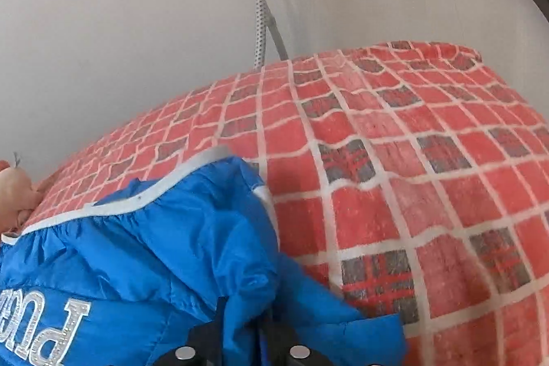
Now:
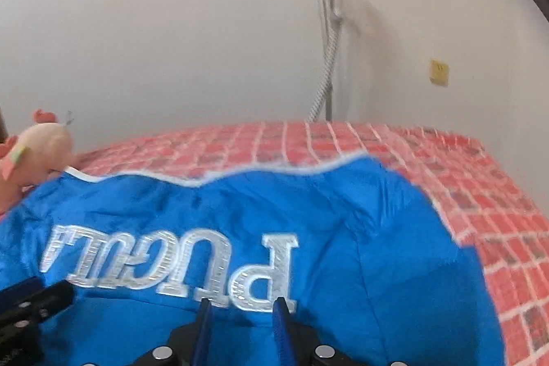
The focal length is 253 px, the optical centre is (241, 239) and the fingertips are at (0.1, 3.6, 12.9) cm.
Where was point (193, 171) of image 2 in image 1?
[100, 193]
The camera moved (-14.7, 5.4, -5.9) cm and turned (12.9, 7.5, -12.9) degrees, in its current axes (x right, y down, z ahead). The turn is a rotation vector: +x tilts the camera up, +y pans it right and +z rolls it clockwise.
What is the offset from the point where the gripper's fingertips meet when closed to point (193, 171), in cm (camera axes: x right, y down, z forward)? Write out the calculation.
Match in image 1: (100, 193)
Lens distortion: too large to triangulate
Estimated depth ≈ 34.7 cm
Right of the camera ≈ -6.9 cm
Down from the camera ≈ -9.6 cm
From the fingertips = (right, down, depth) − fingertips = (-6.9, -9.6, 34.7) − (0.1, 3.6, 12.9) = (-7.0, -13.2, 21.8) cm
Between the fingers? no
